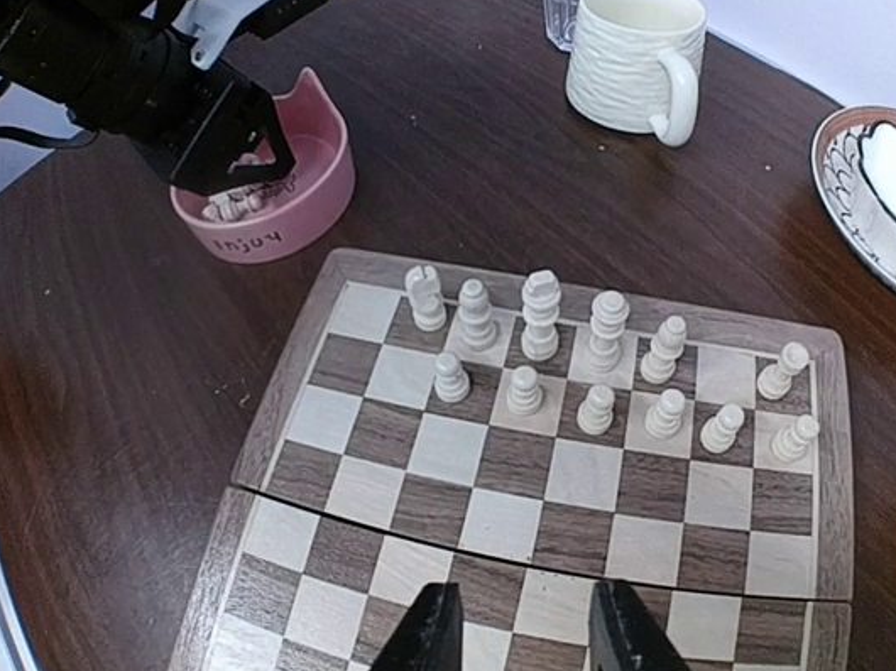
For the fingers to point right at the pink cat-ear bowl seen at (x=308, y=203), the wrist-cam view says move up.
The approach-axis offset between the TCP and the cream mug seen at (x=638, y=36) is 12.4 inches.
The separation between the fingertips and the board seen at (x=352, y=441) measures 6.9 inches.
Relative to my fingers, the cream mug seen at (x=638, y=36) is on my right.
The side offset from the fingertips to the pink cat-ear bowl seen at (x=308, y=203) works out to 5.0 inches to the left.
